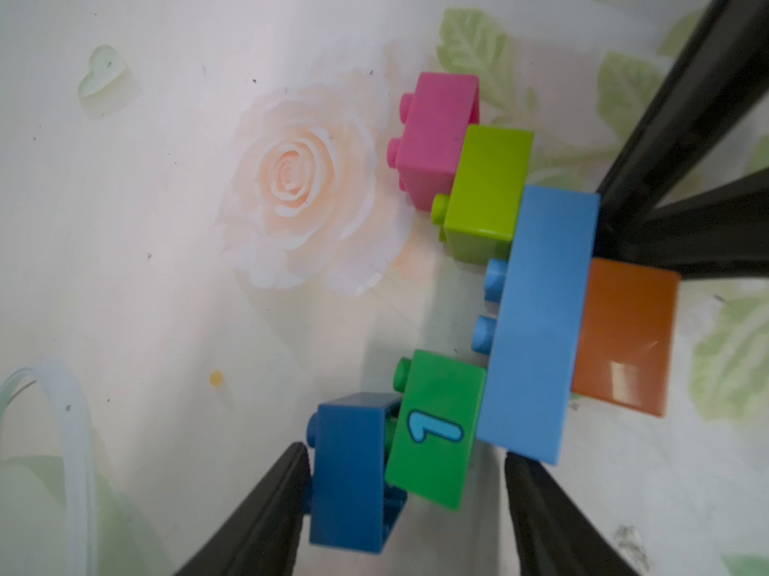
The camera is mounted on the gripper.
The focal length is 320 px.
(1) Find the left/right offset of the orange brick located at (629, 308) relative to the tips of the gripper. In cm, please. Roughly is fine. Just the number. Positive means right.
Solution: +5
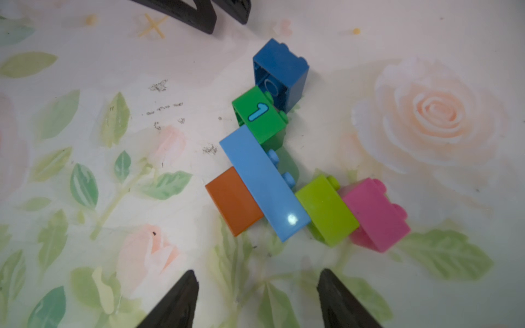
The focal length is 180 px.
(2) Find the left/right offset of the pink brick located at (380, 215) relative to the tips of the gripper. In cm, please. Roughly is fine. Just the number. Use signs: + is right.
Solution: +6
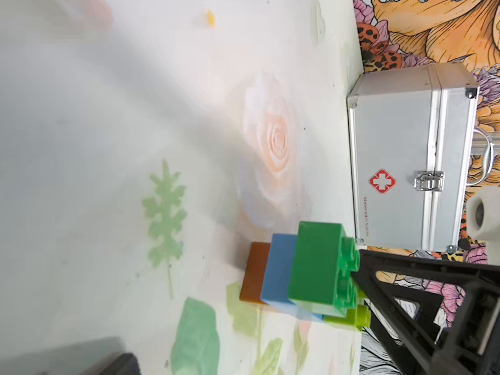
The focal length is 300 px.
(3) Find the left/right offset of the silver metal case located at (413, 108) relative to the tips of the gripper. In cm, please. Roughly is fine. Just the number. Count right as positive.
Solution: +17
